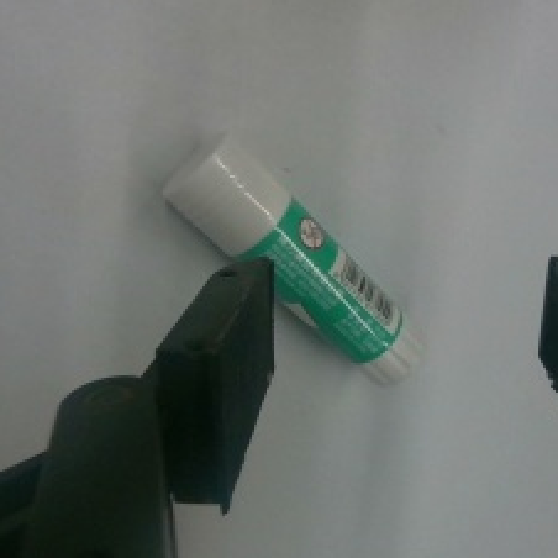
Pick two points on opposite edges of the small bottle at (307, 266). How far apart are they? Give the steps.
True size ≈ 9.3 cm
Edge pixels: (189, 160), (415, 363)
Size in pixels = √((415 − 189)² + (363 − 160)²) = 304 px
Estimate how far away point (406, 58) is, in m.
0.190
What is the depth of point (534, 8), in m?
0.218
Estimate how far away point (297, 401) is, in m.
0.185
